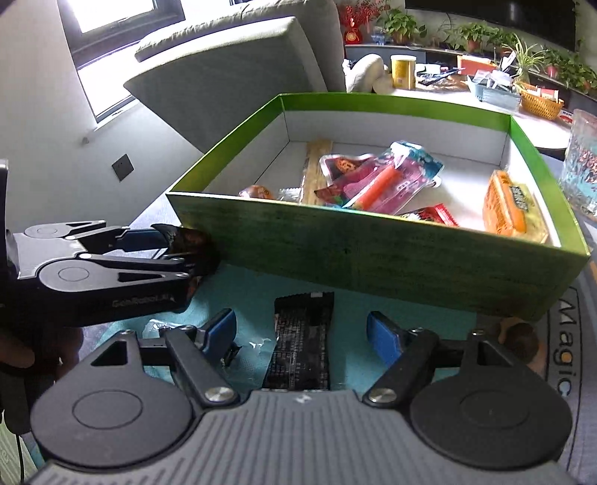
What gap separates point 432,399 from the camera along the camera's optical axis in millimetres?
50

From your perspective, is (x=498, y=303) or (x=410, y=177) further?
(x=410, y=177)

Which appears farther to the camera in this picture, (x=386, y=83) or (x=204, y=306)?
(x=386, y=83)

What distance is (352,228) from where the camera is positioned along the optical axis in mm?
141

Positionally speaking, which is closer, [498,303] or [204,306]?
[498,303]

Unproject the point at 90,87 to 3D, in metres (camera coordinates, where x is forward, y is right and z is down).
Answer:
(0.755, -0.883, -0.674)

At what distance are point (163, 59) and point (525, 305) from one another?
794mm

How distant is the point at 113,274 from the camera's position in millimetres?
116

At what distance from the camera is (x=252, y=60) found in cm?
46.2

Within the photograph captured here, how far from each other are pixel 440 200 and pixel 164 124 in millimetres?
1244

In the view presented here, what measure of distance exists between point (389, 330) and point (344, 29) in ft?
8.34

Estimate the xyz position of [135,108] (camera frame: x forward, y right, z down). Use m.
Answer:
(0.893, -0.689, -0.580)

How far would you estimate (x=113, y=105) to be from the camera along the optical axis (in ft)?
2.87

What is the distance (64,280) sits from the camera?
0.308 ft

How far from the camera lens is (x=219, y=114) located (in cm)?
67.9

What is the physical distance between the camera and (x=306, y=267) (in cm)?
18.2

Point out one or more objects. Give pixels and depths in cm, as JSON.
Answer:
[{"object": "pink candy pack", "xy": [388, 179], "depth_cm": 23.0}, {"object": "orange pack", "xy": [508, 205], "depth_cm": 15.1}, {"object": "black packet", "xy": [300, 347], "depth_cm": 14.8}, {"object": "box", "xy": [373, 257], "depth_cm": 15.1}]

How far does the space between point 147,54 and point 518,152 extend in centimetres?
86.0
